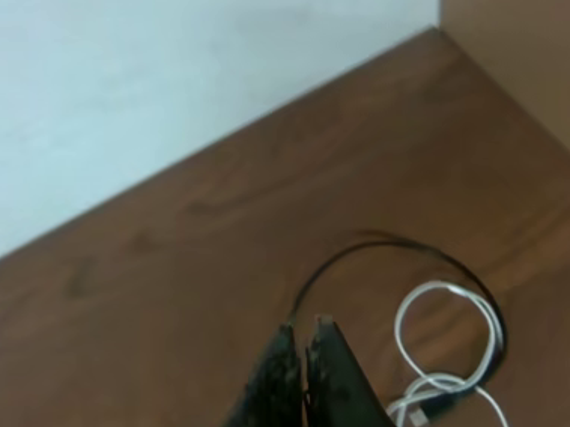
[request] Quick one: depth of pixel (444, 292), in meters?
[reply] 0.484
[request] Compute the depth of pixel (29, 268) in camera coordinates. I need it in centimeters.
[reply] 59.4
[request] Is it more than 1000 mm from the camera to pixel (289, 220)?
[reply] no
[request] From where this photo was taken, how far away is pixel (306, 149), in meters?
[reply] 0.594
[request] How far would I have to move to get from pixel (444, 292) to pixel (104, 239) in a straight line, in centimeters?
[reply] 39.3
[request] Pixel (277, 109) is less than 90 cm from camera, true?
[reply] yes
